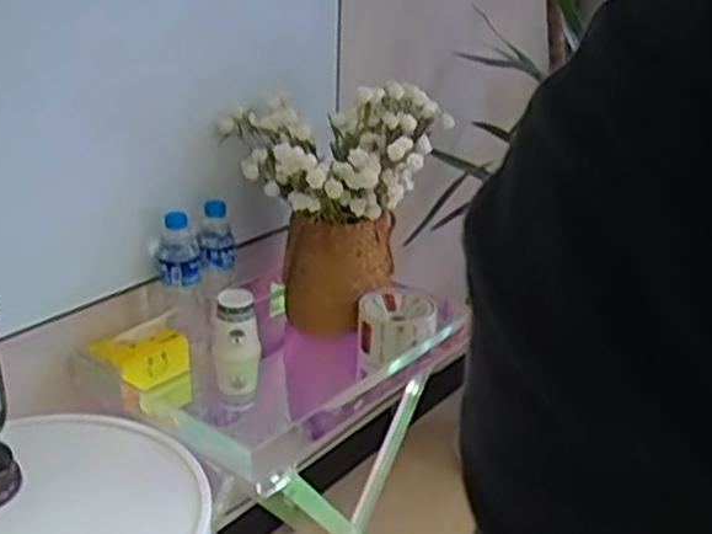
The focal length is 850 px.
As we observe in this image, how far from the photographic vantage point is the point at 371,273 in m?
1.423

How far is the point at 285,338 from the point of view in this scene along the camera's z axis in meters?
1.624

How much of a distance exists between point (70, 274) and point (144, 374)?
0.608 feet

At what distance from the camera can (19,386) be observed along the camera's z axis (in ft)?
3.880

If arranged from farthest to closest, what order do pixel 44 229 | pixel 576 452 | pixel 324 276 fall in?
pixel 324 276 > pixel 44 229 > pixel 576 452

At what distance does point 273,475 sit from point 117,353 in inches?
12.05

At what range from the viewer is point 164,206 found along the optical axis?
129.1cm

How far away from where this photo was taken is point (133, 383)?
49.02 inches

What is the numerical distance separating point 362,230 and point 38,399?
54.5 cm

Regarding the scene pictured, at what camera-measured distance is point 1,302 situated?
111.2cm

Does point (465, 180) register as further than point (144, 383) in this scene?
Yes

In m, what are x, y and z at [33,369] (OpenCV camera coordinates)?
(-0.447, 0.143, 1.196)

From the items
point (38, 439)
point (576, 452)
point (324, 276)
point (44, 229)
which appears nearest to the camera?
point (576, 452)

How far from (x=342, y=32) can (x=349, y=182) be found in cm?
46.7

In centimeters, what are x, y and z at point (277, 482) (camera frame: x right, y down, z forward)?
(-10.5, 28.8, 114.0)

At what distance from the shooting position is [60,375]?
1.237m

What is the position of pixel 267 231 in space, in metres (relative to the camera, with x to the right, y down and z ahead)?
(-0.161, -0.064, 1.560)

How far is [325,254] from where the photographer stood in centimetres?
134.6

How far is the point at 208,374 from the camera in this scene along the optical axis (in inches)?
55.47

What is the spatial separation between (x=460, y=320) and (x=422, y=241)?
0.271 metres

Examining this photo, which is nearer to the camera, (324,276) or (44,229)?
(44,229)

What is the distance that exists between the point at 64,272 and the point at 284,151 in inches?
14.14

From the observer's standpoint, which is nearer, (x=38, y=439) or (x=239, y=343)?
(x=38, y=439)
